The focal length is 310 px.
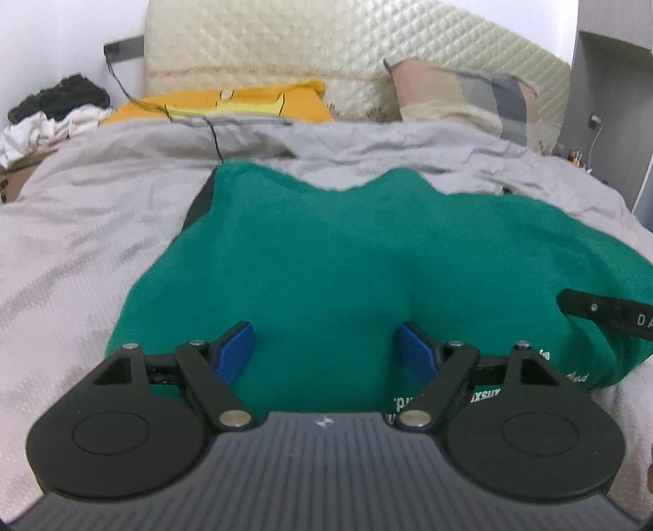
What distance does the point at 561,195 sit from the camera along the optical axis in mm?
651

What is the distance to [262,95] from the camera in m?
0.779

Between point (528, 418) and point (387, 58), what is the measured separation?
1.100 m

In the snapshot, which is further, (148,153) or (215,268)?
(148,153)

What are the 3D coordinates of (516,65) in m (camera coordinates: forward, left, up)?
(0.934, -0.806, 0.816)

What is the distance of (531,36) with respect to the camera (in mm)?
941

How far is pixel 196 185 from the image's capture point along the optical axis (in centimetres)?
42.3

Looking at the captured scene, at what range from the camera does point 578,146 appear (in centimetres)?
123.1

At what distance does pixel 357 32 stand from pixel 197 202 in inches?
35.24

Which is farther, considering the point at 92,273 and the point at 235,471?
the point at 92,273

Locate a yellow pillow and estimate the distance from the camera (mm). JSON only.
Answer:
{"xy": [229, 102], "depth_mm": 735}

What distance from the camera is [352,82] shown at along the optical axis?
95.1 centimetres

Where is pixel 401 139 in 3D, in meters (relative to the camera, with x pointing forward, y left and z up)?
(0.640, -0.164, 0.263)

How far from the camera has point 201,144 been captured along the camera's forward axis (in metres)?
0.508

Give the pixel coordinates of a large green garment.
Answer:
[347, 262]

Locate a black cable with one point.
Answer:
(212, 135)

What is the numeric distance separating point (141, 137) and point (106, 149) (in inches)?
3.17

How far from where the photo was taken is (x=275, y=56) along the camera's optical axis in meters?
0.856

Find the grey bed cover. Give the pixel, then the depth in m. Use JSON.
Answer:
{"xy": [82, 229], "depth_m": 0.292}

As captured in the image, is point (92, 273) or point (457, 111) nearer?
point (92, 273)

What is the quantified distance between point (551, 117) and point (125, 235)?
169.3 centimetres
